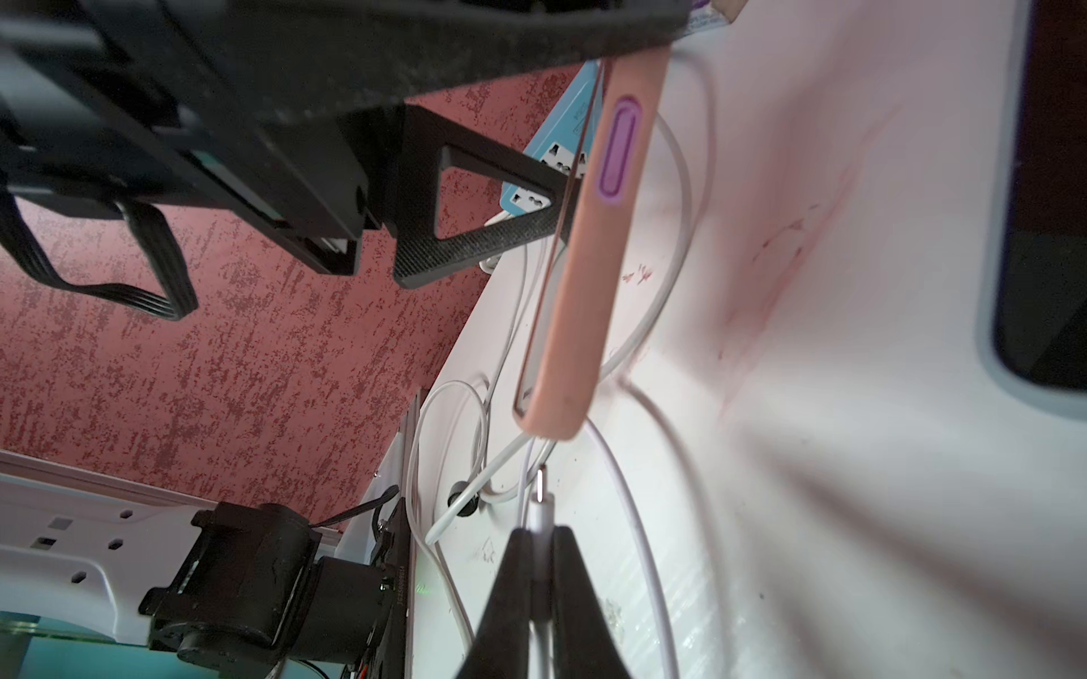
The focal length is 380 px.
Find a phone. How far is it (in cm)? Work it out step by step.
Pixel: (620, 130)
Edges: (544, 437), (639, 52)
Size in pixels = √((639 - 544)² + (437 - 52)²) = 397 px
Physical size ≈ 7.2 cm
Distance = focal length · physical size / size in pixels = 380 · 7.2 / 397 = 6.9 cm
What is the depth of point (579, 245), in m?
0.07
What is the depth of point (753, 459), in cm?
11.6
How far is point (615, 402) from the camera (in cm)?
18.2
